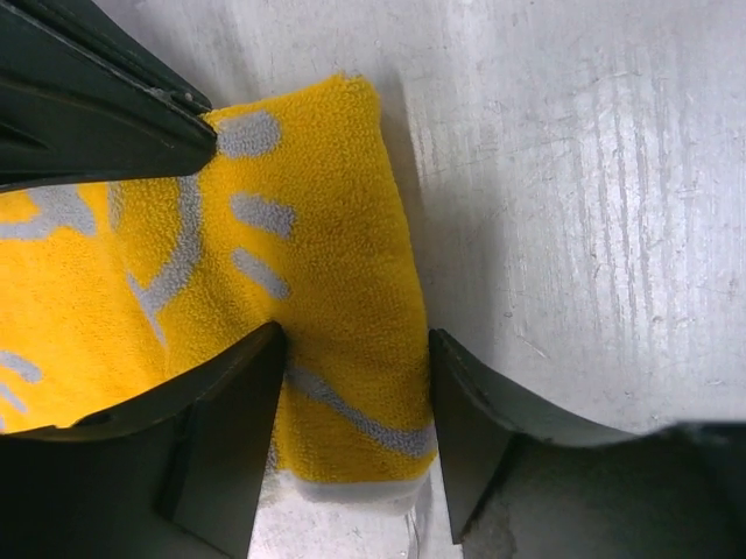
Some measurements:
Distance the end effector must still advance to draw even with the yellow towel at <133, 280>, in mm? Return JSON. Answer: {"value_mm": 16}
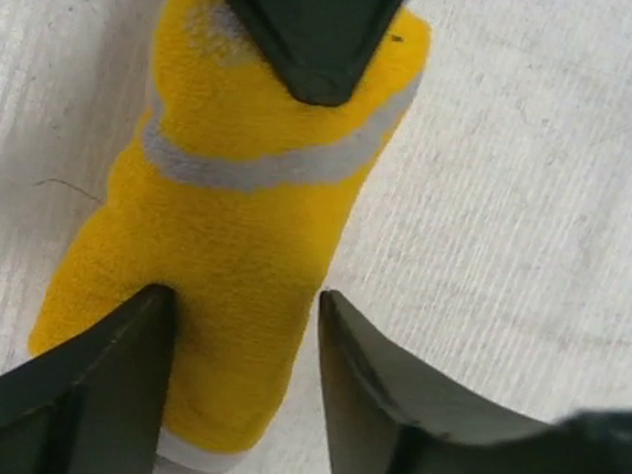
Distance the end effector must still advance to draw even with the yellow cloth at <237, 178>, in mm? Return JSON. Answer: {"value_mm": 11}
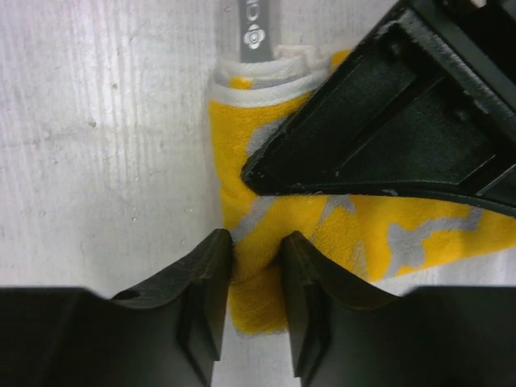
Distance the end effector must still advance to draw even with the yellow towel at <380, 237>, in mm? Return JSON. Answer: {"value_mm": 10}
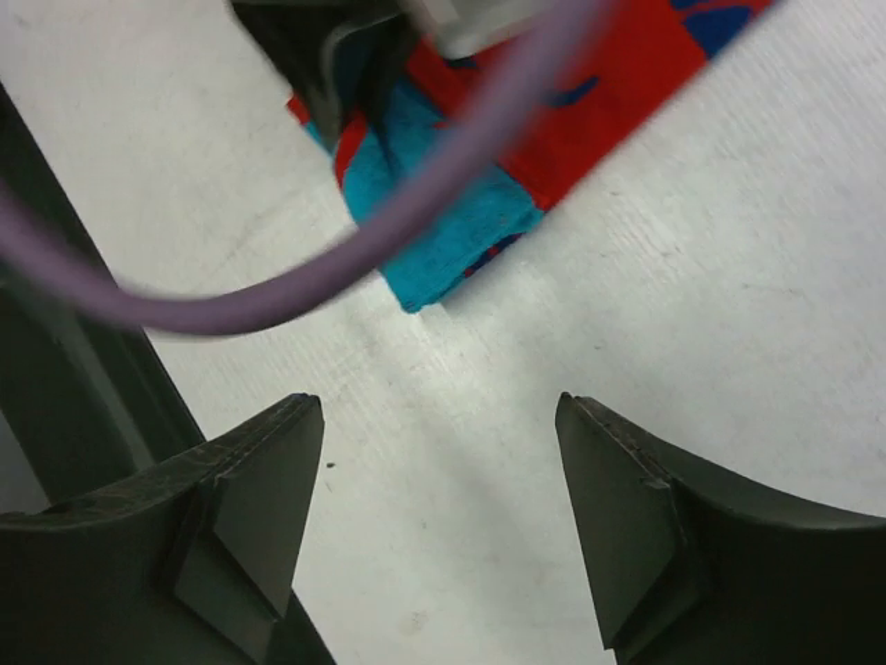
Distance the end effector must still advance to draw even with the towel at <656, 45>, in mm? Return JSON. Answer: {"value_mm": 169}
